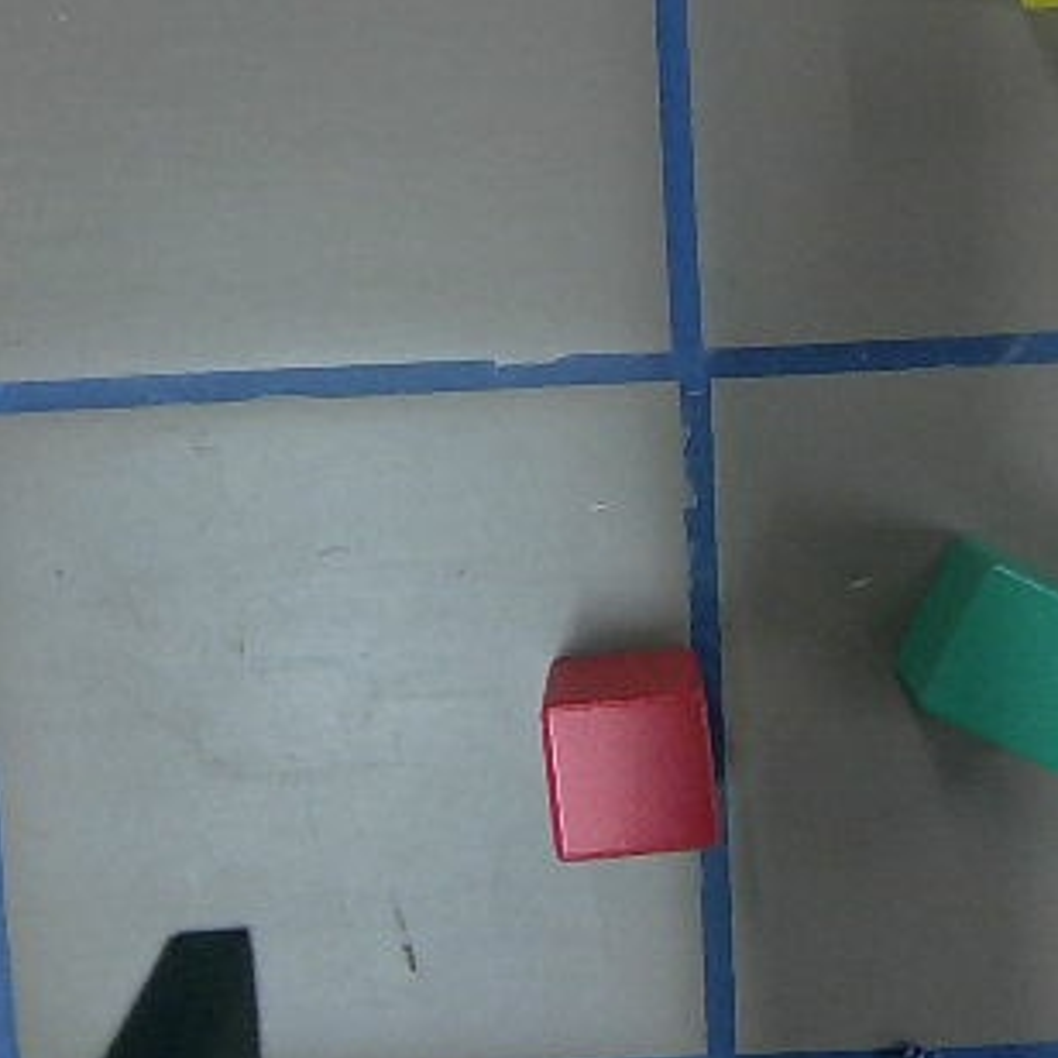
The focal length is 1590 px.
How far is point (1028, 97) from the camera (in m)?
0.501
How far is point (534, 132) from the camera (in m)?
0.502
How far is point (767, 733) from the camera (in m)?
0.523
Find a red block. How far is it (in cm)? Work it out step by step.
Location: (623, 712)
Opposite edges: (620, 655), (640, 853)
Apparent span = √((640 − 620)² + (853 − 655)²) = 199 px
Physical span ≈ 6.2 cm
Depth = focal length × physical span / apparent span = 1590 × 6.2 / 199 = 49.5 cm
